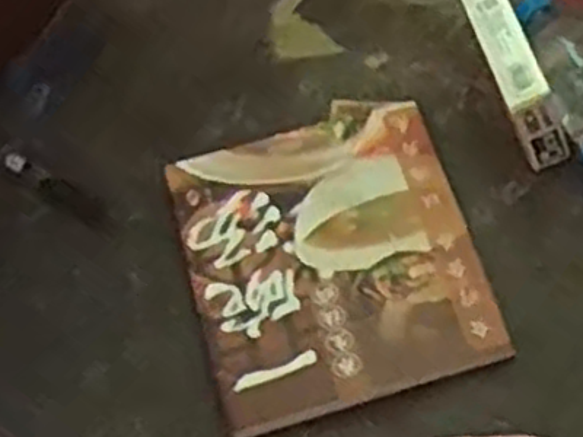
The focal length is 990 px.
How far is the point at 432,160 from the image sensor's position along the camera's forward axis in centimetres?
70.8

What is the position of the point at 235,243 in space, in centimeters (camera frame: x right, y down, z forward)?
(-3.7, 1.8, 68.9)

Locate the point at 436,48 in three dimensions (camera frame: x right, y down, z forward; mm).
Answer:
(111, -128, 759)

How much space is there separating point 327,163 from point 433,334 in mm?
156

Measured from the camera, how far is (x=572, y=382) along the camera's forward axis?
1.974 ft

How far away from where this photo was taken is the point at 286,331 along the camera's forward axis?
2.110 feet

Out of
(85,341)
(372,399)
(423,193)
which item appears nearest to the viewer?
(372,399)

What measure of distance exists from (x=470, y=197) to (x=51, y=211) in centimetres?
29.8

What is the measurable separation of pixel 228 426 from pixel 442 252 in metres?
0.18

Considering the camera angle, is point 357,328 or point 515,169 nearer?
point 357,328

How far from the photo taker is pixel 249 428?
2.002ft

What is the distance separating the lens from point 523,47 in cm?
65.5

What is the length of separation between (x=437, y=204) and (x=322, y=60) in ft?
0.57

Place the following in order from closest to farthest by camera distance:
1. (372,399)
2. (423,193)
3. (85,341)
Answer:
(372,399), (423,193), (85,341)

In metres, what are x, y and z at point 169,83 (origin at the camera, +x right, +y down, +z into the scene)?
(-0.094, -0.105, 0.824)

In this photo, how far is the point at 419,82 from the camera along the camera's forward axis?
29.54 inches

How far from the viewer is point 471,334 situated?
2.040ft

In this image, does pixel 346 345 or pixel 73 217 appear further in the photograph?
pixel 73 217

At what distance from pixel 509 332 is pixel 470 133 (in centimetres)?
17.0

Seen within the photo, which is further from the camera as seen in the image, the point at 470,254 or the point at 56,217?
the point at 56,217

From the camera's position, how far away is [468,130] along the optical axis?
72.9cm

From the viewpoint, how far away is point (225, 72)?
2.624ft

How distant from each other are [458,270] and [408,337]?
6.0 cm
